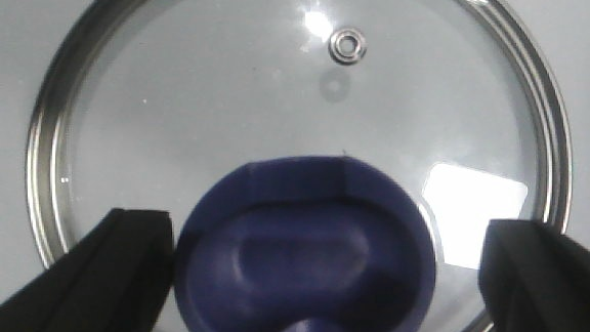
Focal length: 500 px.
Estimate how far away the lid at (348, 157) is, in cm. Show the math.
Real size: about 17.5 cm
Edge pixels: (28, 157), (569, 157)
Size in pixels = 569 - 28 = 541 px
Depth = focal length * real size / size in pixels = 500 * 17.5 / 541 = 16.2 cm
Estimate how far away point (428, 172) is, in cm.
17.4
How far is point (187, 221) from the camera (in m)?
0.115
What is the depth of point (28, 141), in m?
0.163
